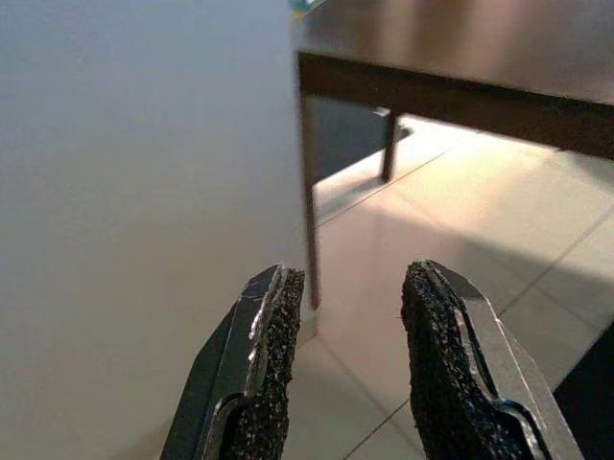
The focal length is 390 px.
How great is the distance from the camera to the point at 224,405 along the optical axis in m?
0.065

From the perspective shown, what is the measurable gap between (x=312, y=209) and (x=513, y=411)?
25.92 inches

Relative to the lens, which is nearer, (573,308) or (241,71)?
(241,71)

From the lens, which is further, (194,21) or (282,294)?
(194,21)

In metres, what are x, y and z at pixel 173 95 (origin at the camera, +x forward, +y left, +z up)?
(0.432, 0.153, 0.149)

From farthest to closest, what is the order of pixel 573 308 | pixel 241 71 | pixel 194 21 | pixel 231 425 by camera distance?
pixel 573 308
pixel 241 71
pixel 194 21
pixel 231 425

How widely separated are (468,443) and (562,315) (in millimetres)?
1099

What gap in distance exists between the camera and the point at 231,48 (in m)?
0.445

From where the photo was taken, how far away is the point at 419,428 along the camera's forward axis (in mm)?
91

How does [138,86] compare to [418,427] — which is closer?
[418,427]

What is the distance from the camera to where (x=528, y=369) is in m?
0.067

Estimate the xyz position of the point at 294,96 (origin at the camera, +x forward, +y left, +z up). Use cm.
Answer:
(54.4, 2.3, 18.5)

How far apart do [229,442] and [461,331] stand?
0.154 ft

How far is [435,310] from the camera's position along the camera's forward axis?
0.084 meters

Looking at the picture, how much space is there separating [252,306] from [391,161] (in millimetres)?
1283

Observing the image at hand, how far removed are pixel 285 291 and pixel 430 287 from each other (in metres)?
0.035

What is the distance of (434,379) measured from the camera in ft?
0.260

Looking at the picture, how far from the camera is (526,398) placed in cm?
6.3

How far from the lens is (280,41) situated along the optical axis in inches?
18.95

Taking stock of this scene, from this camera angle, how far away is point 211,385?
68 mm

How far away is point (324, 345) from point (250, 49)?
0.692m

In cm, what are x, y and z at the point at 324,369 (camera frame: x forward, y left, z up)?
(89.1, -3.2, -32.3)

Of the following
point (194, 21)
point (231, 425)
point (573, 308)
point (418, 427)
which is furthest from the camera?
point (573, 308)
